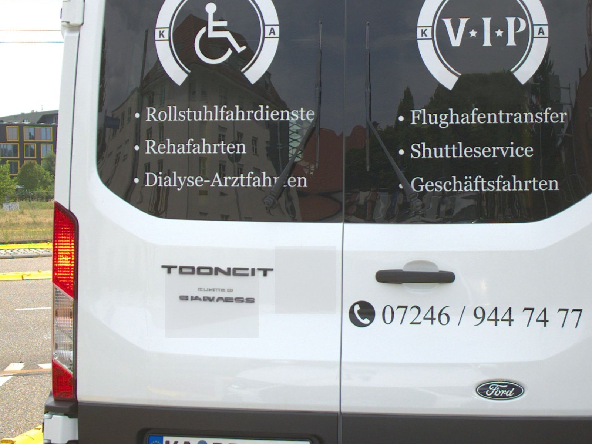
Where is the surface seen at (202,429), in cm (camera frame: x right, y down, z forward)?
(-28, 62, 382)

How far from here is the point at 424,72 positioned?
3.76 meters

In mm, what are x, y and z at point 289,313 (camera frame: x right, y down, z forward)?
(-18, 271, 3779)

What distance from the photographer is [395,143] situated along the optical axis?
377 cm

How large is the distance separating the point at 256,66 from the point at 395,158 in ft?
1.67

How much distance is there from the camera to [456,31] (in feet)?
12.7

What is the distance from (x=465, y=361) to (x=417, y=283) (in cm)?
27

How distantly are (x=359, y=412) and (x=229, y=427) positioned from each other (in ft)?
1.31

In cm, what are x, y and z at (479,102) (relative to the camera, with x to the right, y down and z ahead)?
(55, -35, 377)

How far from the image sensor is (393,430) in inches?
147

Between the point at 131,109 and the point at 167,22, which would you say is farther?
the point at 131,109

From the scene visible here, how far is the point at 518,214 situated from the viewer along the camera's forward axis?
3773 mm

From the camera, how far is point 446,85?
12.6 feet

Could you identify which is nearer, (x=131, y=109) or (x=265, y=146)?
(x=265, y=146)

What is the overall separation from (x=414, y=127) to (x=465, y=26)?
342 mm

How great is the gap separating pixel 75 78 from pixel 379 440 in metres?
1.48

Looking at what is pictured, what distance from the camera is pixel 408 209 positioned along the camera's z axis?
12.5ft

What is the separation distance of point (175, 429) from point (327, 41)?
1266mm

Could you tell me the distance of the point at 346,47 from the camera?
148 inches

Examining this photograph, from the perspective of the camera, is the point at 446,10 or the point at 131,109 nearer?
the point at 446,10

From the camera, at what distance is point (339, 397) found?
380 cm
